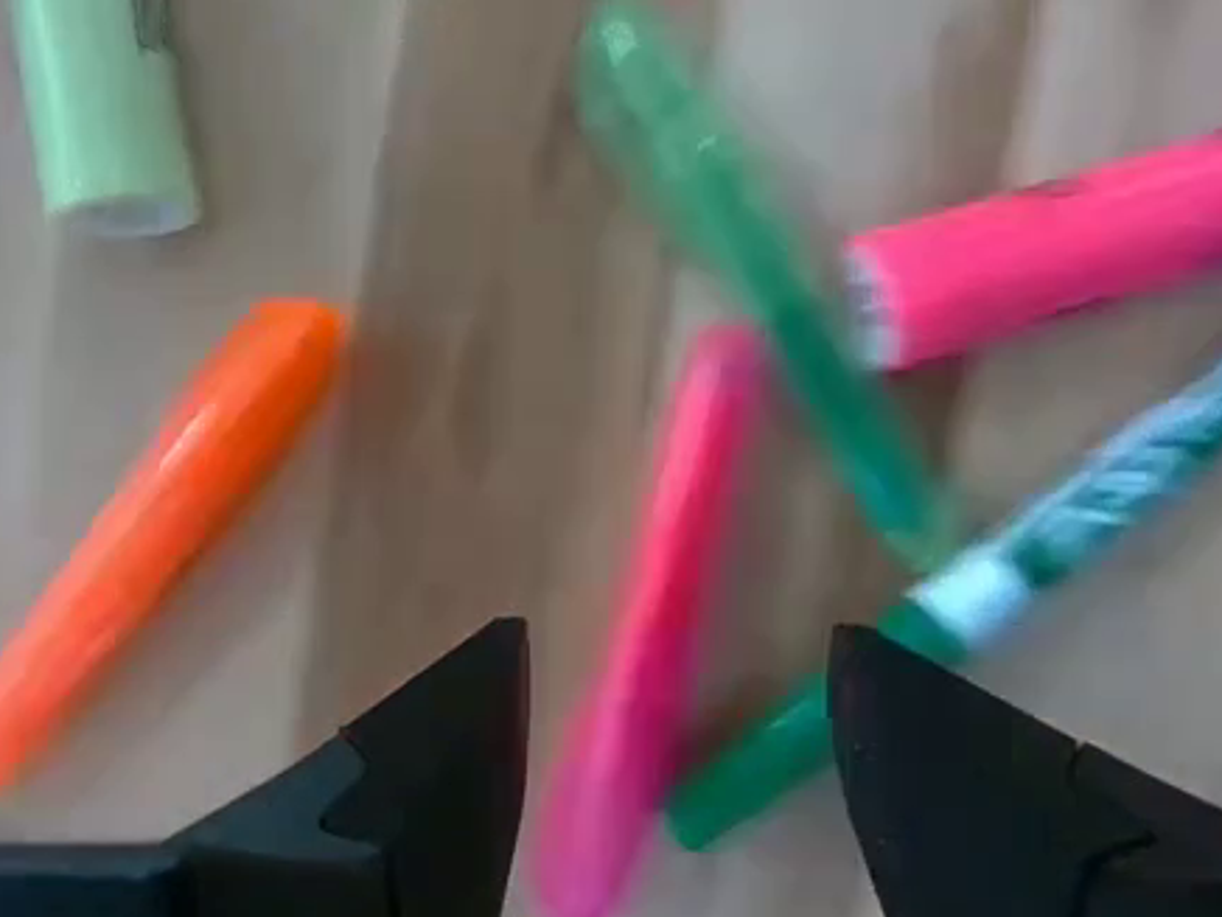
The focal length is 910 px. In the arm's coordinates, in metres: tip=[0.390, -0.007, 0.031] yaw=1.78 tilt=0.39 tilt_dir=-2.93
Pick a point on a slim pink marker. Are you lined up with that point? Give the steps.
Slim pink marker: pixel (651, 607)
Going straight down, the gripper lands at: (688, 655)
Error right in the picture ≈ -0.006 m
Error up in the picture ≈ 0.007 m
Picture right, in the arm's axes = (cos(yaw), sin(yaw)) = (cos(1.78), sin(1.78)) = (-0.208, 0.978)
Picture up, in the arm's axes = (-sin(yaw), cos(yaw)) = (-0.978, -0.208)
Move = error right × picture right + error up × picture up = -0.006 × (-0.208, 0.978) + 0.007 × (-0.978, -0.208) = (-0.006, -0.007) m
New position = tip + move = (0.390, -0.007) + (-0.006, -0.007) = (0.384, -0.014) m
Distance to move = √((-0.006)² + (-0.007)²) = 0.009 m
Lined up (within 0.02 m)? 0.009 < 0.02, so yes
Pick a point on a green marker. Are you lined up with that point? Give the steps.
Green marker: pixel (755, 267)
Going straight down, the gripper lands at: (688, 655)
Error right in the picture ≈ 0.009 m
Error up in the picture ≈ 0.054 m
Picture right, in the arm's axes = (cos(yaw), sin(yaw)) = (cos(1.78), sin(1.78)) = (-0.208, 0.978)
Picture up, in the arm's axes = (-sin(yaw), cos(yaw)) = (-0.978, -0.208)
Move = error right × picture right + error up × picture up = 0.009 × (-0.208, 0.978) + 0.054 × (-0.978, -0.208) = (-0.055, -0.002) m
New position = tip + move = (0.390, -0.007) + (-0.055, -0.002) = (0.335, -0.009) m
Distance to move = √((-0.055)² + (-0.002)²) = 0.055 m
Lined up (within 0.02 m)? 0.055 ≥ 0.02, so no
